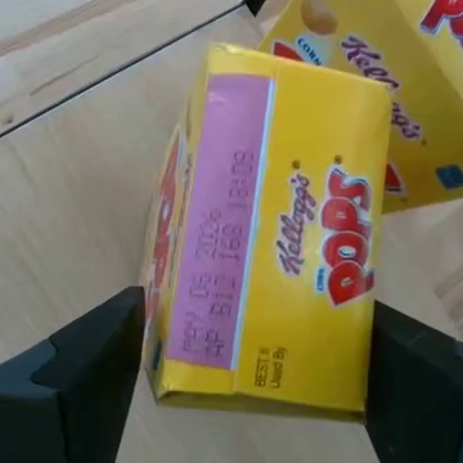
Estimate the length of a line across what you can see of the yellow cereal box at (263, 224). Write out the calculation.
Real size ~ 7.2 cm
Edge pixels: (247, 409), (278, 58)
Size in the image = sqrt((278 - 247)**2 + (409 - 58)**2) = 352 px
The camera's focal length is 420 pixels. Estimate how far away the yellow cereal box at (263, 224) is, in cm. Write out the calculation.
Depth = focal length * real size / size in the image = 420 * 7.2 / 352 = 8.6 cm
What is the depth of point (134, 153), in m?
0.198
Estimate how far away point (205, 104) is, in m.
0.085
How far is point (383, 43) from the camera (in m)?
0.097
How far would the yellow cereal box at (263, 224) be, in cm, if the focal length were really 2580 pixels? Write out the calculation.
Depth = focal length * real size / size in the image = 2580 * 7.2 / 352 = 52.8 cm
